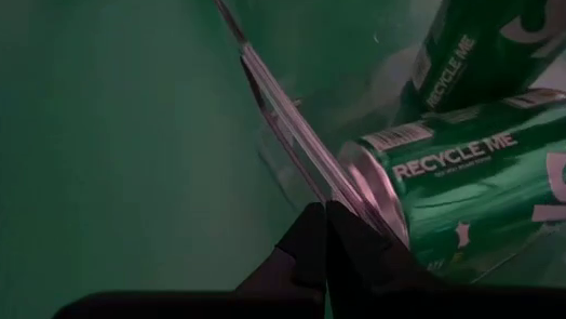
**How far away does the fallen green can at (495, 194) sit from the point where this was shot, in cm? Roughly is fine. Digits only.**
12

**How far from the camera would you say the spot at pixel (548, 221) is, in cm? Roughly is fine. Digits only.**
13

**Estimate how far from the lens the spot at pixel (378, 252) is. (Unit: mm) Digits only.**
71

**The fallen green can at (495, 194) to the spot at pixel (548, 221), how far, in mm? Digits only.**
29

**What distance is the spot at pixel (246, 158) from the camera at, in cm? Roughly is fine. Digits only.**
21

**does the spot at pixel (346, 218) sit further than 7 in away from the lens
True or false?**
False

